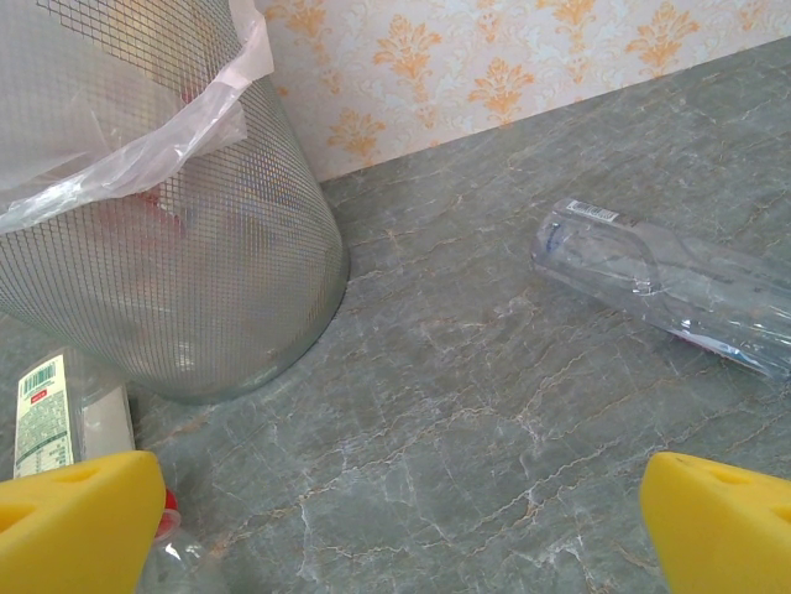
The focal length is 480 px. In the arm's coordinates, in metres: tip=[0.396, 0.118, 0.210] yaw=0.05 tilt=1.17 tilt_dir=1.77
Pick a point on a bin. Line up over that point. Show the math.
Bin: pixel (186, 285)
Spot straight below the gripper: below the image
Gap right in the image ≈ -0.156 m
Gap up in the image ≈ 0.149 m
Image right, in the arm's axes = (cos(yaw), sin(yaw)) = (cos(0.05), sin(0.05)) = (0.999, 0.050)
Image up, in the arm's axes = (-sin(yaw), cos(yaw)) = (-0.050, 0.999)
Move = gap right × image right + gap up × image up = -0.156 × (0.999, 0.050) + 0.149 × (-0.050, 0.999) = (-0.163, 0.141) m
Goal = tip + move = (0.396, 0.118) + (-0.163, 0.141) = (0.233, 0.259) m
Length of the move = √((-0.163)² + 0.141²) = 0.216 m
Lined up before the move (within 0.02 m)? 0.216 ≥ 0.02, so no
